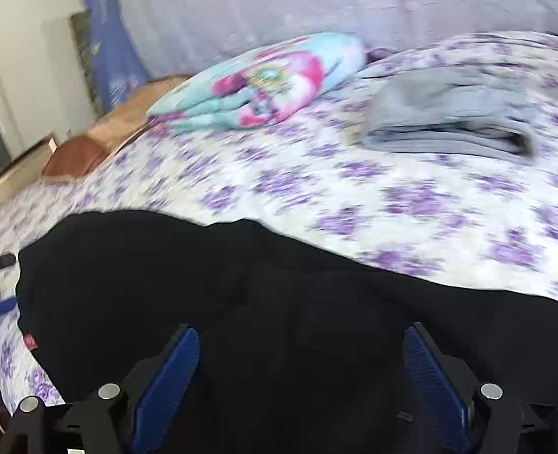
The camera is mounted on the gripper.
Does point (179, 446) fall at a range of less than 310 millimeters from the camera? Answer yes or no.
yes

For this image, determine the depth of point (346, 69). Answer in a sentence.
The distance from the camera to point (346, 69) comes out to 659 millimeters.

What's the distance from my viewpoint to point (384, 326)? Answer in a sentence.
From the lens, point (384, 326) is about 158 millimeters away.

